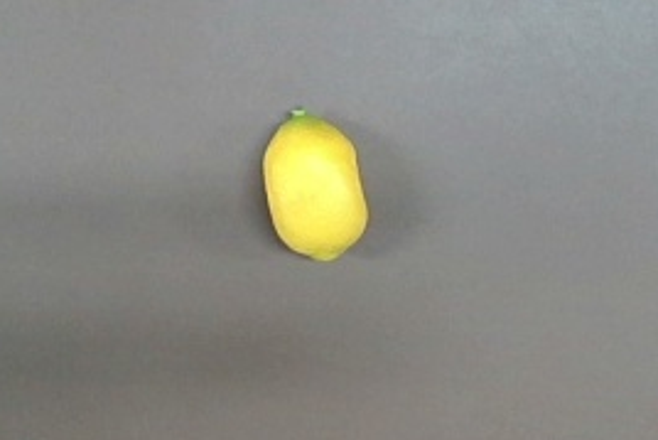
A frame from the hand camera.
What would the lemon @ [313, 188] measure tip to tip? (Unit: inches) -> It measures roughly 3.7 inches.
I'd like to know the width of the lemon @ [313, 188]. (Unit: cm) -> That'd be about 5.8 centimetres.
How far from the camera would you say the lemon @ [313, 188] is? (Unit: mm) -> That's 558 millimetres.
